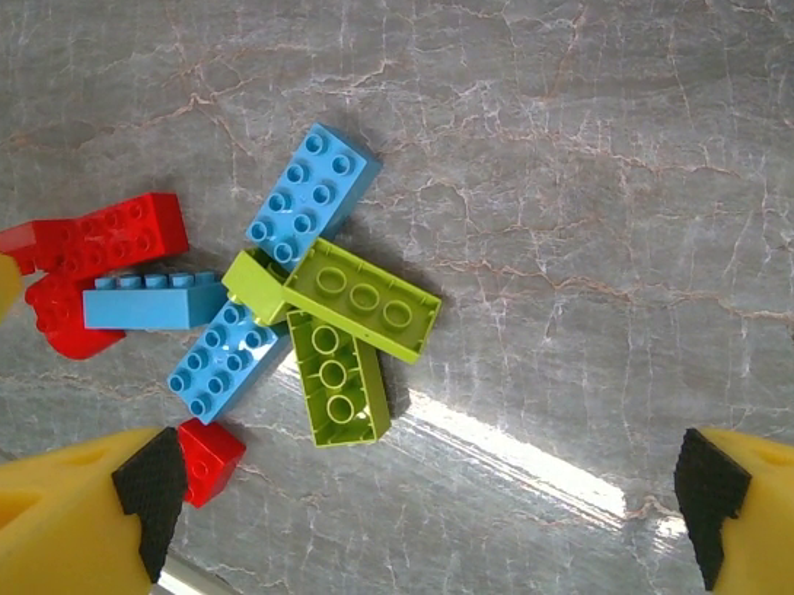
(1) In the image, is the blue brick at column 331, row 171 down or up with respect to the lime green lego at column 341, row 379?
Solution: up
(2) So, are my fingers currently left of the lime green lego at column 341, row 379?
Solution: no
(3) Can you say whether moving the gripper left would take it toward the blue brick at column 331, row 171?
Solution: yes
(4) Picture-wise, does getting the light blue lego at column 235, row 350 to the blue brick at column 331, row 171 require moving it down or up?
Solution: up
